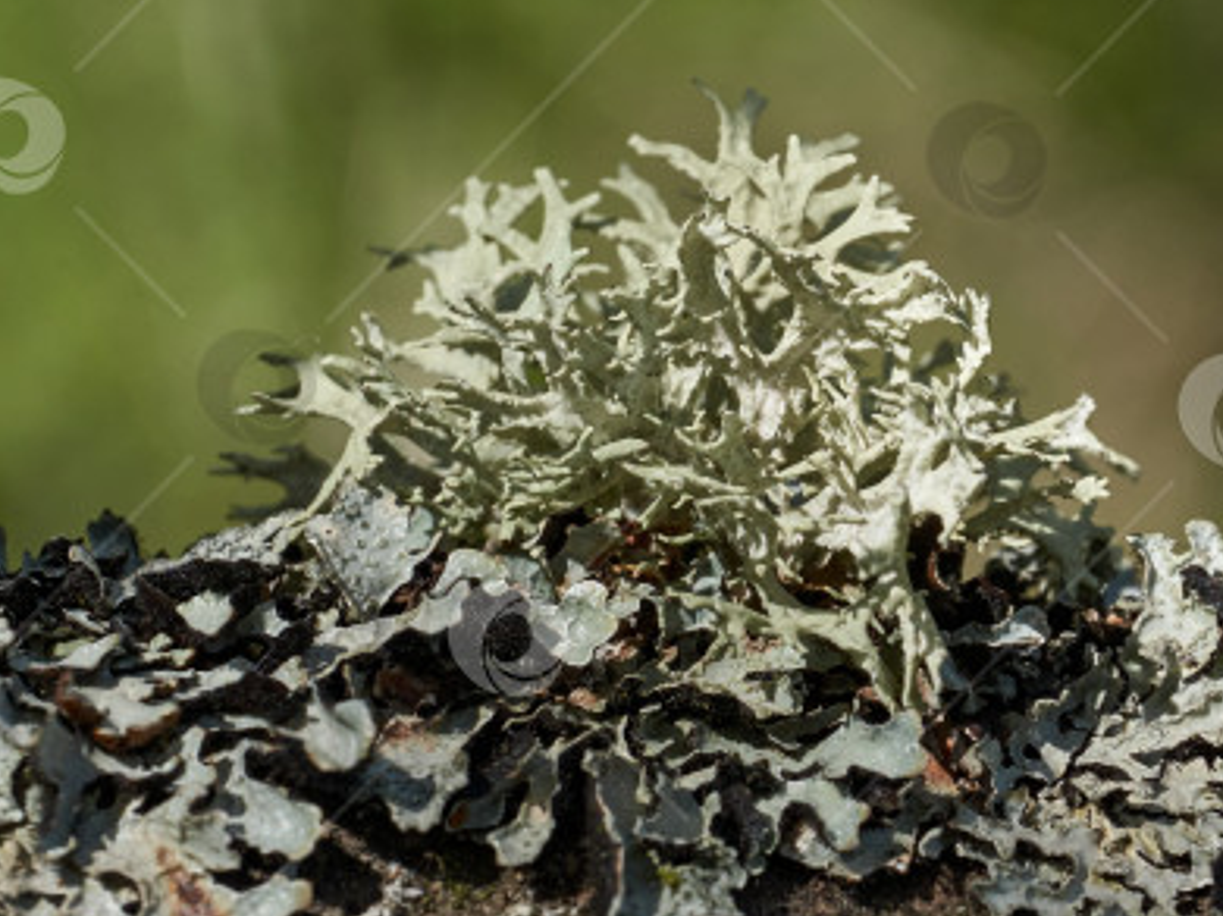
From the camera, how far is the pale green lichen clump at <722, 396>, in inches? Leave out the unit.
6.0
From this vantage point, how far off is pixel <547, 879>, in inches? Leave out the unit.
5.1
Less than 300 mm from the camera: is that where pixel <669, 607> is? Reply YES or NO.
YES
